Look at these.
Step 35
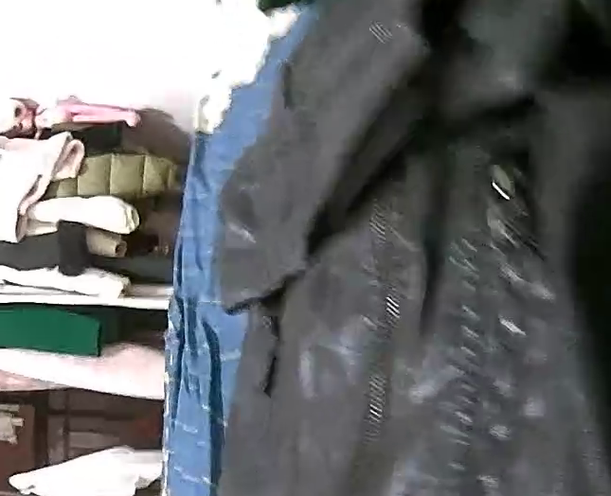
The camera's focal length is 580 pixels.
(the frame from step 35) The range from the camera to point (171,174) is 223 centimeters.
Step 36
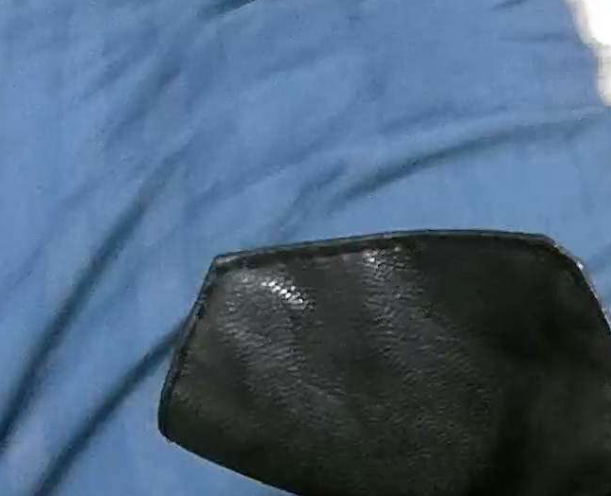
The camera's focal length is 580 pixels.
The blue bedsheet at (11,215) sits 31 centimeters from the camera.
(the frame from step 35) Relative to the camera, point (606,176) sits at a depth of 14 centimeters.
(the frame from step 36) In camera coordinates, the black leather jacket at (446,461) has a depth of 7 centimeters.
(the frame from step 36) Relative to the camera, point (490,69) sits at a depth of 55 centimeters.
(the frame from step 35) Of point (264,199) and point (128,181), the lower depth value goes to point (264,199).
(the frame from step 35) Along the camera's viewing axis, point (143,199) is 217 centimeters out.
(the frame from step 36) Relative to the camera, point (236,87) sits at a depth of 42 centimeters.
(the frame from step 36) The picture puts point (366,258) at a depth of 7 centimeters.
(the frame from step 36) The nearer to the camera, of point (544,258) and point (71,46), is point (544,258).
